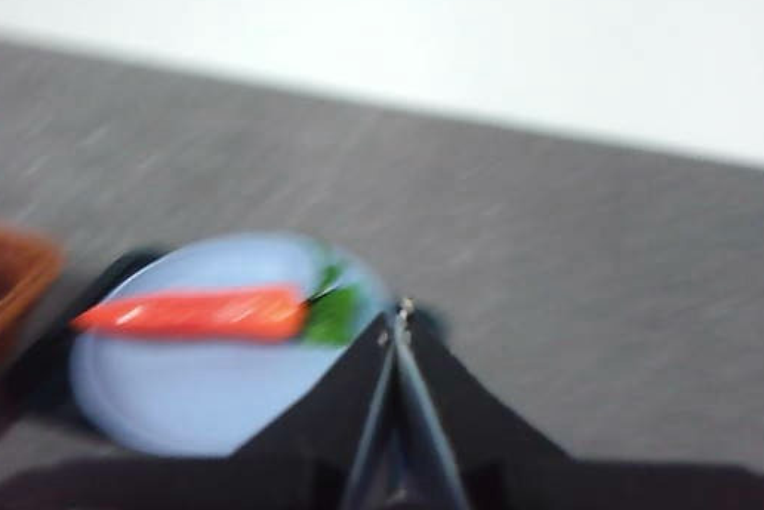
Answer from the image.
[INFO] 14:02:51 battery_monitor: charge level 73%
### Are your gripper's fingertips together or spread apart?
Together at the tips

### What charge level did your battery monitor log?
The logged charge level is 73%.

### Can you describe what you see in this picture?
A blurry view past my dark gripper shows a pale blue plate with an orange-red carrot-like item with green at one end, on a grey surface with part of an orange-brown container at the left.

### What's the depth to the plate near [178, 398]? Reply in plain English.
It's 42.3 cm away.

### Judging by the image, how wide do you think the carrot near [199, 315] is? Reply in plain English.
Looks like 3.3 cm.

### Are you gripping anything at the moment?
No, nothing can be seen held between my gripper's fingers.

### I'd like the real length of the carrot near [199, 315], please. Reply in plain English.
It comes to about 14.1 cm.

